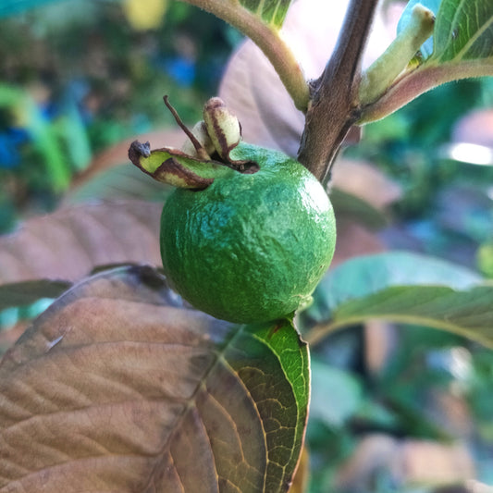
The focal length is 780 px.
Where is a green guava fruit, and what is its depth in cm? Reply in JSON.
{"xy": [250, 239], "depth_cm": 15.3}
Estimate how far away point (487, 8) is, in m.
0.164
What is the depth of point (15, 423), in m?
0.168
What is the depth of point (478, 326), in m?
0.210
